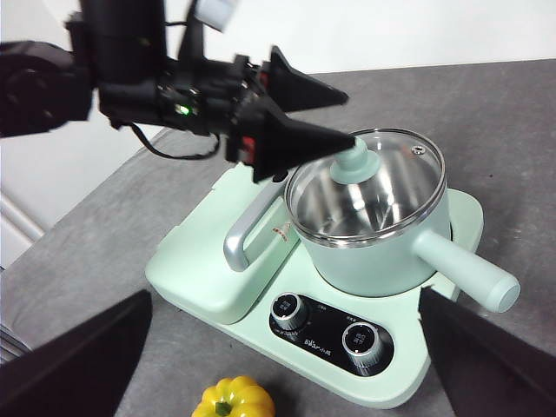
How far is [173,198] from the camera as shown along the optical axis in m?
0.759

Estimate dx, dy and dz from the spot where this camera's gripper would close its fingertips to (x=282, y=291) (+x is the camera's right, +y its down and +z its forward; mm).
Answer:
(-3, 64, 313)

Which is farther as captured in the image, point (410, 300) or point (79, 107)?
point (410, 300)

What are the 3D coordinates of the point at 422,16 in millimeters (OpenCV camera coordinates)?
(249, -344, 712)

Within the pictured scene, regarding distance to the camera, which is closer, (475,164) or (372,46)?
(475,164)

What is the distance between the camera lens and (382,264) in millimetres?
352

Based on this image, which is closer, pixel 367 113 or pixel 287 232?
pixel 287 232

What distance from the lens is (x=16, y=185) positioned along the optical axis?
1.338 m

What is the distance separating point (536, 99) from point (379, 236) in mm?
435

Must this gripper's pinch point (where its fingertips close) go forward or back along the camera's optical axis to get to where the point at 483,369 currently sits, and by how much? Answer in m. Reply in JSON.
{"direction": "back", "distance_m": 0.035}

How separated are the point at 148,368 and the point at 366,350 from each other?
30.0cm

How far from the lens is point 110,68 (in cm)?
29.0

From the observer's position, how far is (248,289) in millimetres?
425

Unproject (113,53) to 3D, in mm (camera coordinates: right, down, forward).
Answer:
(-123, -111, 283)

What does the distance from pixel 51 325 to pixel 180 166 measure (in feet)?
1.247

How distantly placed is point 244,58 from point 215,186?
0.267 meters

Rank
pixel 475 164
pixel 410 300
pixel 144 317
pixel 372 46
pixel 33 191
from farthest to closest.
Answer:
pixel 33 191, pixel 372 46, pixel 475 164, pixel 410 300, pixel 144 317

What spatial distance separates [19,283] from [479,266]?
0.783 meters

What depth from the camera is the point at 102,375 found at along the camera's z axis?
0.095m

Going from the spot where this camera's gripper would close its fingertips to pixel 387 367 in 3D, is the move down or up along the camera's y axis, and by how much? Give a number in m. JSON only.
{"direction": "down", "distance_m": 0.109}

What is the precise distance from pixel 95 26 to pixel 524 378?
31.0 centimetres

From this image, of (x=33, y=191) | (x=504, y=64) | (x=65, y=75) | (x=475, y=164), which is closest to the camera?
(x=65, y=75)

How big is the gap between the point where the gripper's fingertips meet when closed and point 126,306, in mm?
47

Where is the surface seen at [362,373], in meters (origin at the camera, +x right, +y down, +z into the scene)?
(0.067, 0.144, 0.341)

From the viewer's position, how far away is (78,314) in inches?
24.31

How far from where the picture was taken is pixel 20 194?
4.448ft

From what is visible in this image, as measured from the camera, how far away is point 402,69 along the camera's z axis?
797 millimetres
